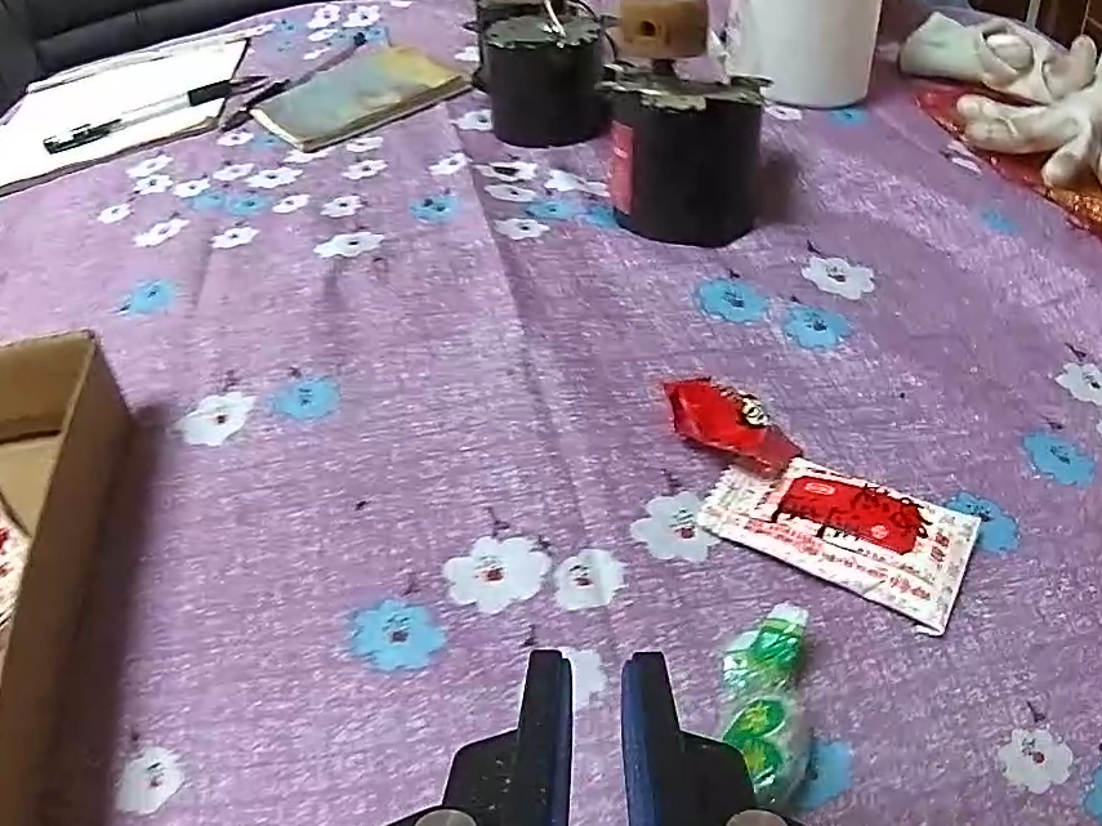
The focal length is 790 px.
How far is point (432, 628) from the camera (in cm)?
19.2
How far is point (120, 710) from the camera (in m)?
0.171
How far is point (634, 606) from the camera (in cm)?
19.6
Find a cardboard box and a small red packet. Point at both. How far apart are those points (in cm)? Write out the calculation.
Cardboard box: at (36, 411), depth ≈ 22.4 cm
Small red packet: at (710, 411), depth ≈ 22.0 cm
Difference across the image ≈ 22.4 cm
Depth difference = 22.4 − 22.0 = 0.4 cm
Distance = √(difference across the image² + depth difference²) = √(22.4² + 0.4²) = 22.4 cm
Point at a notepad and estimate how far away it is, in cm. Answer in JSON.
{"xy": [374, 85], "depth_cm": 40.6}
